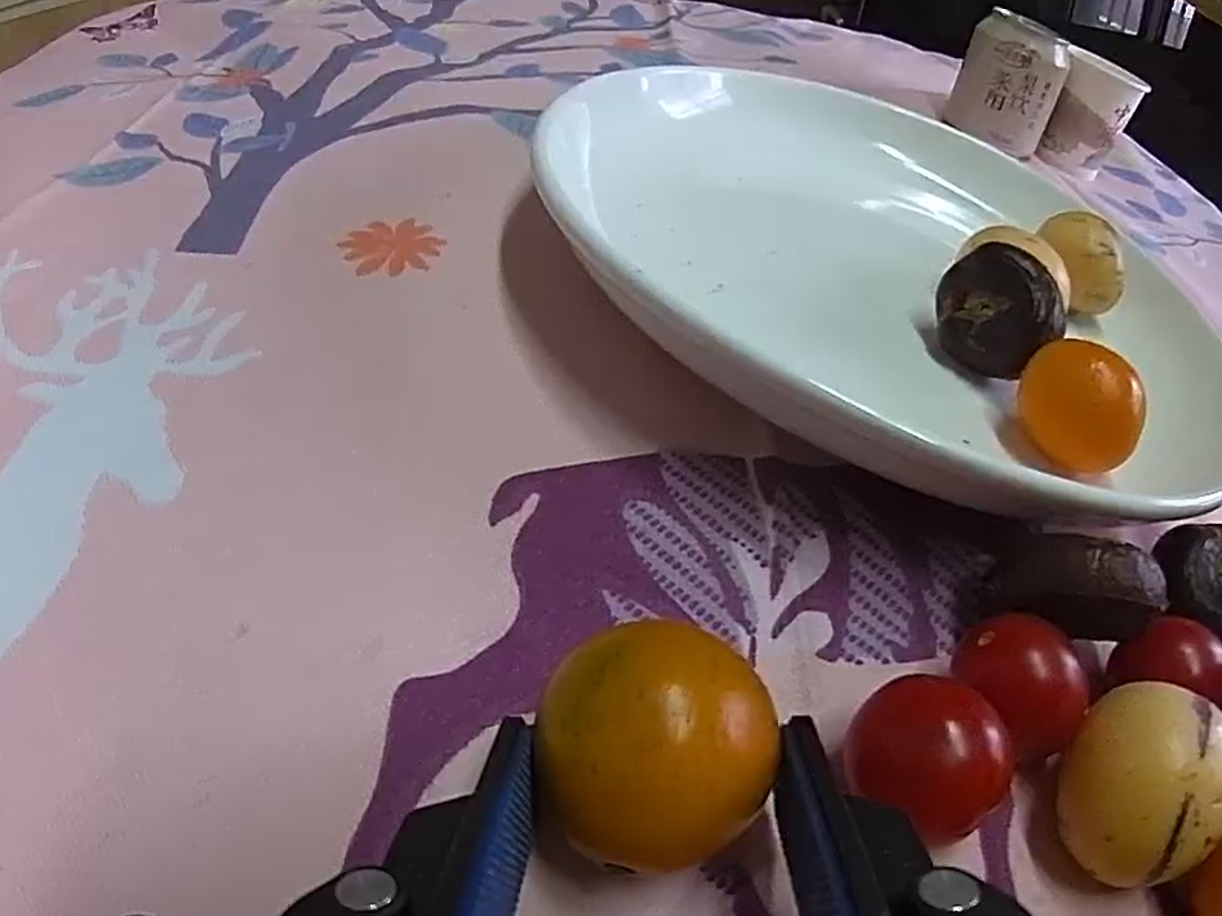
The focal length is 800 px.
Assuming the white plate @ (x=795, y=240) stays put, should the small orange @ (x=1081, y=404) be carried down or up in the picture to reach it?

Up.

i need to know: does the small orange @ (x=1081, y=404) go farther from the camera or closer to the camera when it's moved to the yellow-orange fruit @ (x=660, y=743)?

Closer.

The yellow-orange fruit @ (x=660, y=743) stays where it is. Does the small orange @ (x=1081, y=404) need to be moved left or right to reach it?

Left.

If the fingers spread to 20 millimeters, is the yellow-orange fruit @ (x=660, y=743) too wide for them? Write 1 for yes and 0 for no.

1

